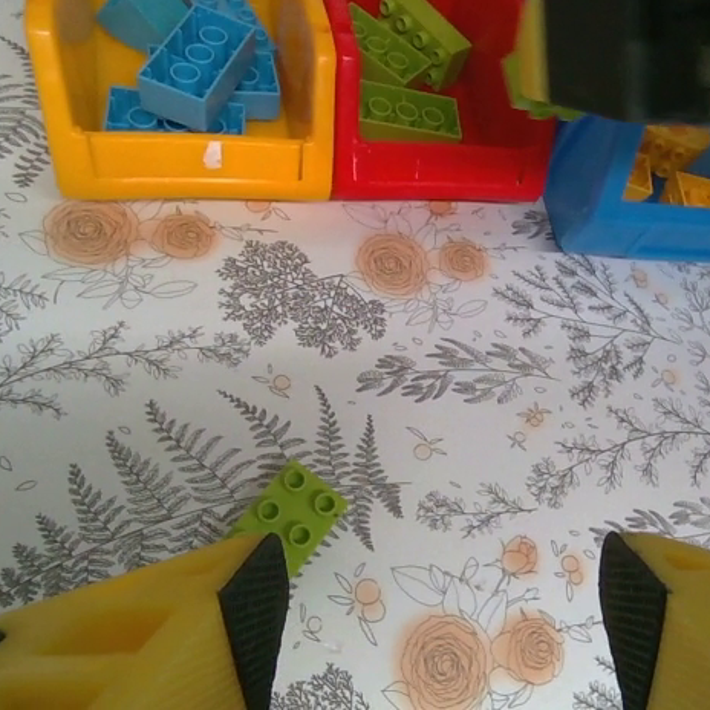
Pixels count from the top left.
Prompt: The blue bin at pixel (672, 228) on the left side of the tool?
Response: no

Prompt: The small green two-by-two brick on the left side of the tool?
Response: yes

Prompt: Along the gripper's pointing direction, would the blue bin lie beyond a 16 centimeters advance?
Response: yes

